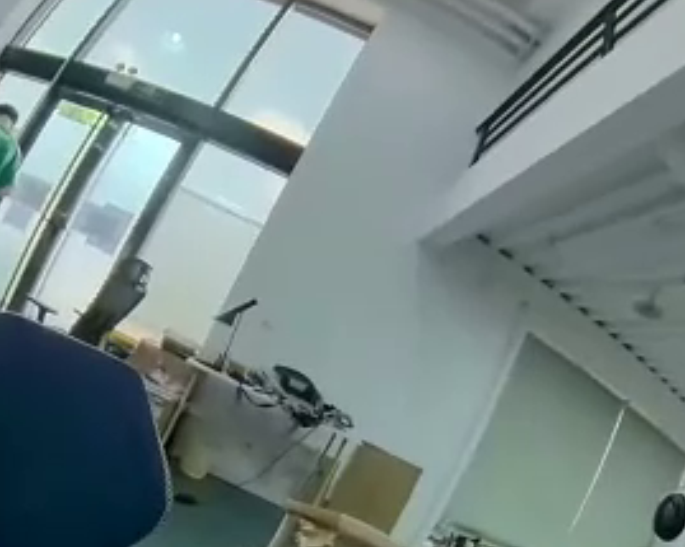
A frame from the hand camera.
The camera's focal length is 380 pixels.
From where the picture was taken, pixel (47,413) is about 0.38 meters away.
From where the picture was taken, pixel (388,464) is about 2.62 meters away.
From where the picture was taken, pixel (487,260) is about 3.31 meters away.
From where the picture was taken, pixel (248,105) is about 3.35 meters away.
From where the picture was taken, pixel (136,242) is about 2.89 meters away.
